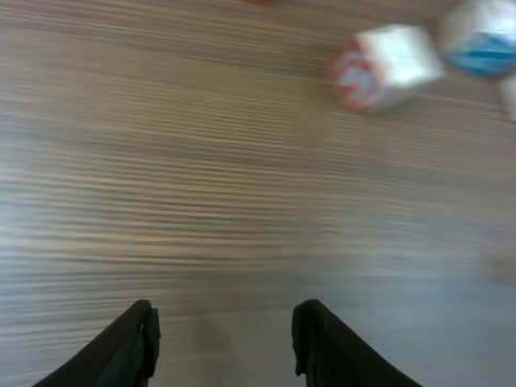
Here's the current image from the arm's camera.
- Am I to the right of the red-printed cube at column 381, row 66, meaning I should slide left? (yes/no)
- No.
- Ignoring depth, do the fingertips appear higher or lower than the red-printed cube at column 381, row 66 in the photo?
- Lower.
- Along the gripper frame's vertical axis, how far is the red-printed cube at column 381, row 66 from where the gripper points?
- Up by 0.054 m.
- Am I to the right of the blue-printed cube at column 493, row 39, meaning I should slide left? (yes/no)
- No.
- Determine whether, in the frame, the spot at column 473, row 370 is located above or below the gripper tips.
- Below.
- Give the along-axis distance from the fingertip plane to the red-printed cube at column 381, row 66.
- 0.108 m.
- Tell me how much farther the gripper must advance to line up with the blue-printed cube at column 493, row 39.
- 0.151 m.
